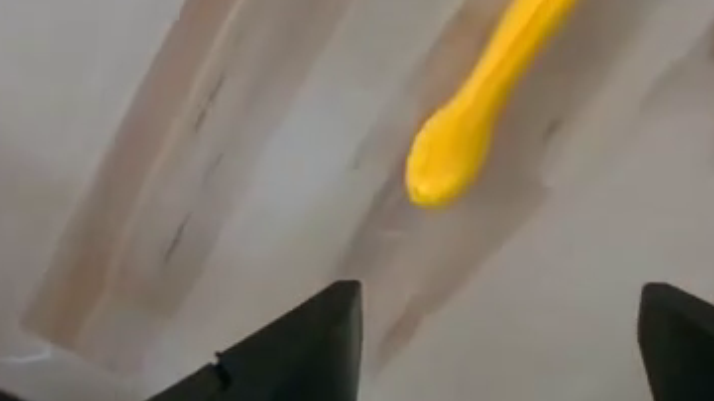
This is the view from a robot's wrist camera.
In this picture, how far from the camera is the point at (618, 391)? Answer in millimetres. 185 millimetres.
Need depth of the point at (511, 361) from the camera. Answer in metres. 0.183 metres.
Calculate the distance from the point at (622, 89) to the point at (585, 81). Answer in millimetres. 8 millimetres.
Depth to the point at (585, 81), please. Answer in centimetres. 13.6 centimetres.
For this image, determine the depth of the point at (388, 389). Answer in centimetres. 19.4 centimetres.
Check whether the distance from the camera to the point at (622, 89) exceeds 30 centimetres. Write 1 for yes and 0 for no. 0
